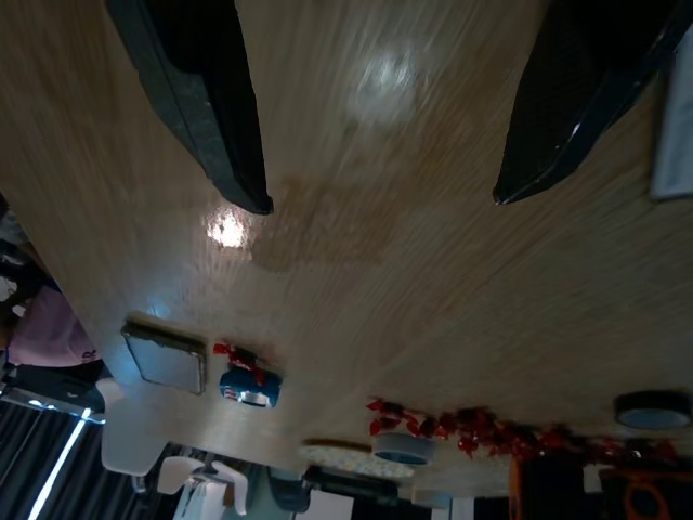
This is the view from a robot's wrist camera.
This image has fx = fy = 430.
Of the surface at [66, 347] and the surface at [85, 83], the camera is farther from the surface at [66, 347].
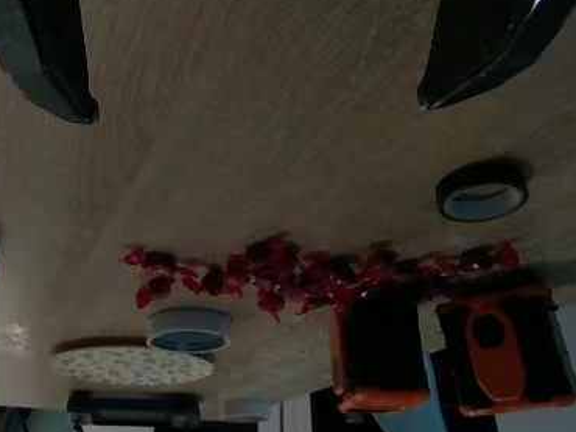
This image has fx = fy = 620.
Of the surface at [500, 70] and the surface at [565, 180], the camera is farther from the surface at [565, 180].
